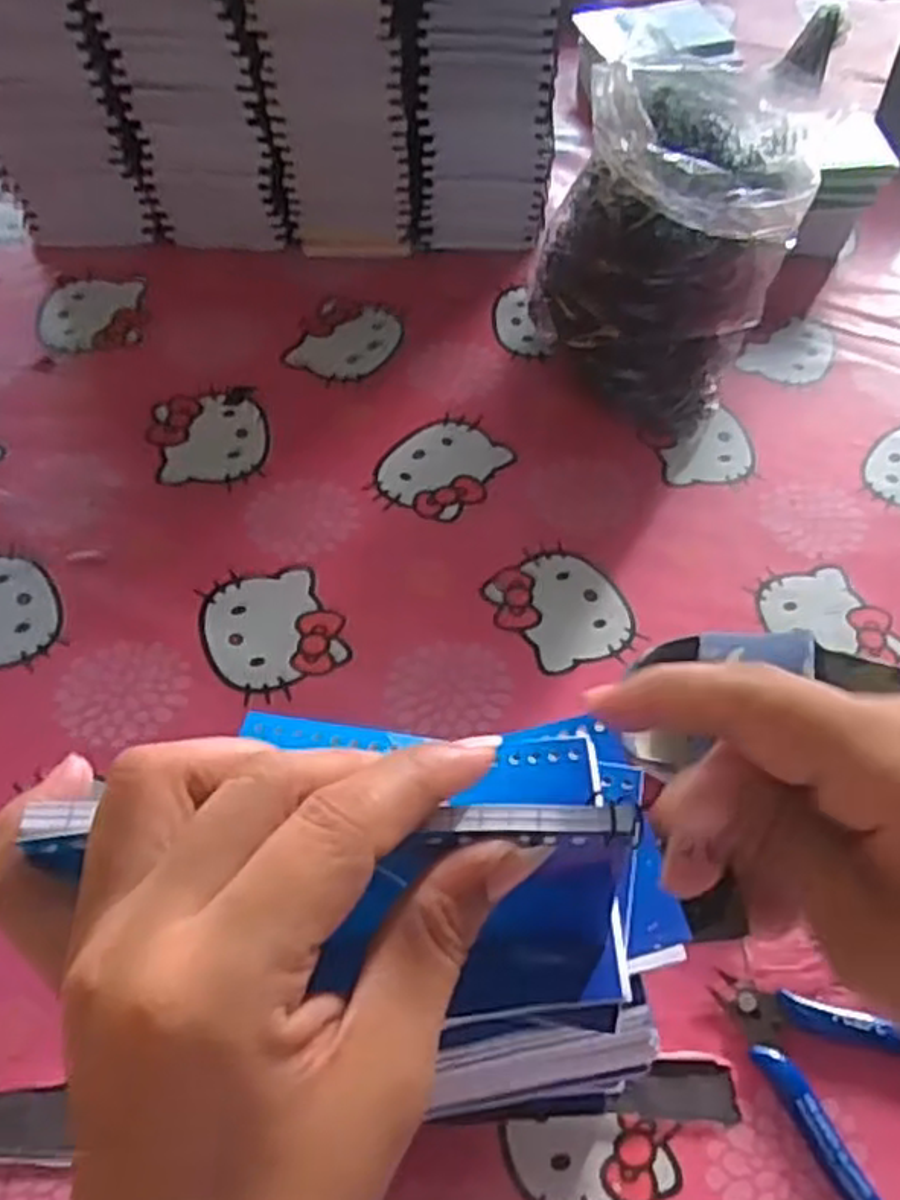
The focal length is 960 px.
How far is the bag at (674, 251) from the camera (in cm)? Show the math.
Opposite edges: (731, 66), (624, 415)
Real span ~ 22.8 cm
Span in pixels = sqrt((731 - 624)**2 + (415 - 66)**2) = 365 px
Distance = focal length * real span / span in pixels = 960 * 22.8 / 365 = 60.0 cm
